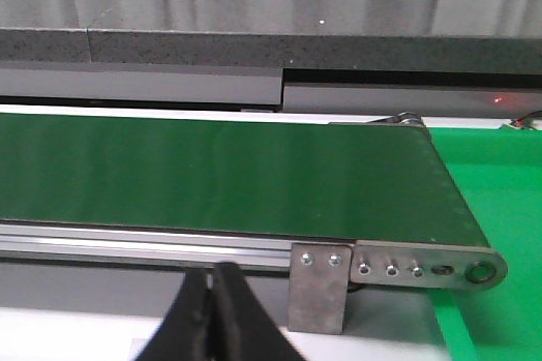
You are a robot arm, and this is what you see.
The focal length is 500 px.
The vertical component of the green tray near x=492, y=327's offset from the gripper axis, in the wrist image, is 13.2 centimeters down.
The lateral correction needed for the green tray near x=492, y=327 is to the right.
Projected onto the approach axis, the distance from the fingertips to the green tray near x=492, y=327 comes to 15.7 centimeters.
